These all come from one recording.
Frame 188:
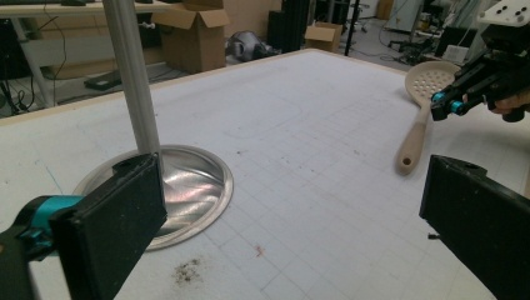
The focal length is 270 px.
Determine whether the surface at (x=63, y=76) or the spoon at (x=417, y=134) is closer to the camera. the spoon at (x=417, y=134)
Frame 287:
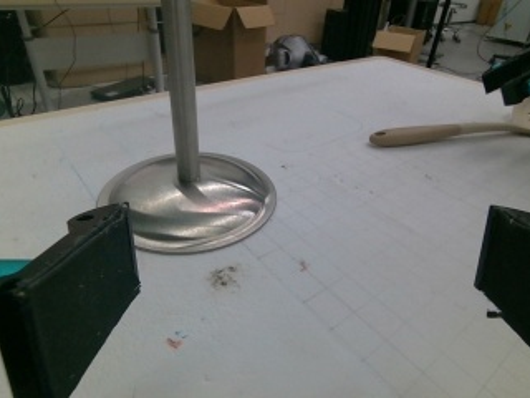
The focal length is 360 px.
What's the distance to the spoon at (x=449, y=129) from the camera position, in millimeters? around 429 mm
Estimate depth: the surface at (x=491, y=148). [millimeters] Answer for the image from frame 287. around 428 mm
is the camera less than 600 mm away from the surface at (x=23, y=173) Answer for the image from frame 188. yes
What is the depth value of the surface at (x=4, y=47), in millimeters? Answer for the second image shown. around 2155 mm
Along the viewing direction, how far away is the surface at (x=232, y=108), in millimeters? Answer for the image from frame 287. around 490 mm
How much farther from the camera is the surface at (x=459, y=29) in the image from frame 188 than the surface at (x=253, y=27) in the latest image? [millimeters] 725 mm
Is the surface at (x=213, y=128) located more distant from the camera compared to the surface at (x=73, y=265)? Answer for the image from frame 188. yes
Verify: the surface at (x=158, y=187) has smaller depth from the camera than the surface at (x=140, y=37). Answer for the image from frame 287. yes
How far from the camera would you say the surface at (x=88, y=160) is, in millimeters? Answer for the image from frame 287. around 361 mm
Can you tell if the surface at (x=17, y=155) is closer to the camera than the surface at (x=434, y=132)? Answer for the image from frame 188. yes
